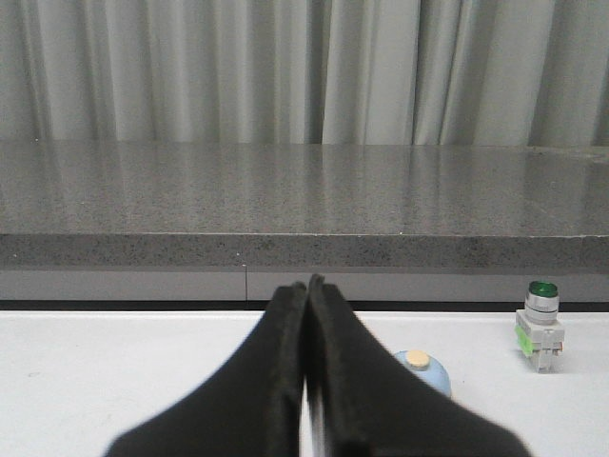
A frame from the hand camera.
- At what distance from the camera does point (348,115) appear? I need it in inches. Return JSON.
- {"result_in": 44.0}
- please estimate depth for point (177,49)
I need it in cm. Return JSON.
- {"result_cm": 104.9}
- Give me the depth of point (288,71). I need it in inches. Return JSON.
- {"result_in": 42.4}
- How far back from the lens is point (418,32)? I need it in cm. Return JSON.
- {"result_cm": 104.0}
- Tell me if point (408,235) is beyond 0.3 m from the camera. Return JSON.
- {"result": true}
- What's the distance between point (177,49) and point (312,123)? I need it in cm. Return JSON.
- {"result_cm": 34.5}
